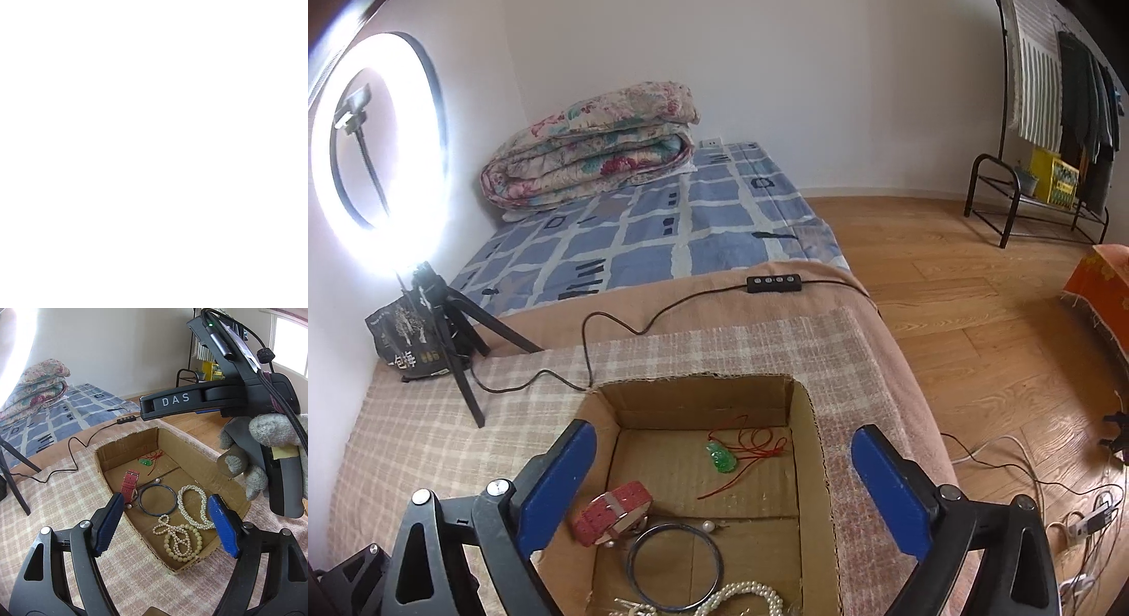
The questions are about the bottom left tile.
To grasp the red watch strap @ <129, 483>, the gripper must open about 22 mm.
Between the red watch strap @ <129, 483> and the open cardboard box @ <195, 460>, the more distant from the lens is the open cardboard box.
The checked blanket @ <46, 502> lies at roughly 223 mm from the camera.
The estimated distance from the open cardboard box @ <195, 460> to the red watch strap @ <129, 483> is 141 mm.
